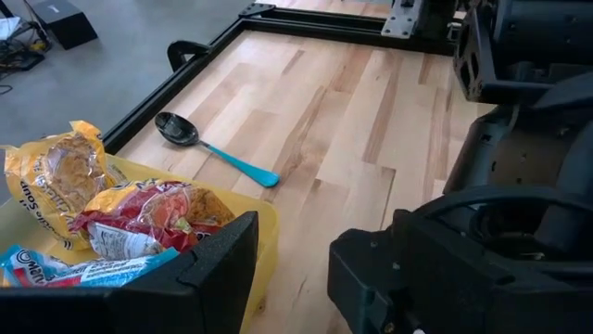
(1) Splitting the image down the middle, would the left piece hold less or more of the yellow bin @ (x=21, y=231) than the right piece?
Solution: More.
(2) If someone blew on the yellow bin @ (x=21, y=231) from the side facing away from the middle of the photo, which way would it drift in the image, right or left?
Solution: Right.
